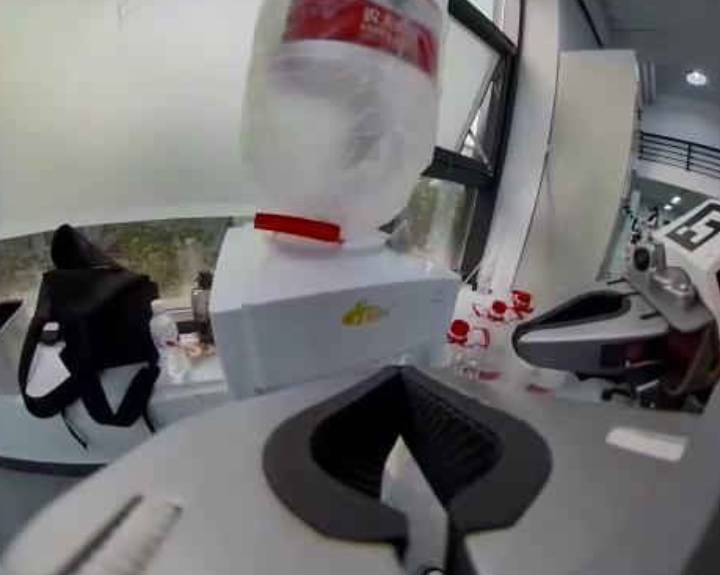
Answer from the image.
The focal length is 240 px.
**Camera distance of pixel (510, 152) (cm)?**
Around 107.2 cm.

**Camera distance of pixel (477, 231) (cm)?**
Around 136.9 cm.

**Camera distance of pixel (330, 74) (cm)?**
Around 16.4 cm.

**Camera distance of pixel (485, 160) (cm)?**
Around 115.2 cm.

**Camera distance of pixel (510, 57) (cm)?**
Around 82.3 cm.

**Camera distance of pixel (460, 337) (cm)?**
Around 79.2 cm.

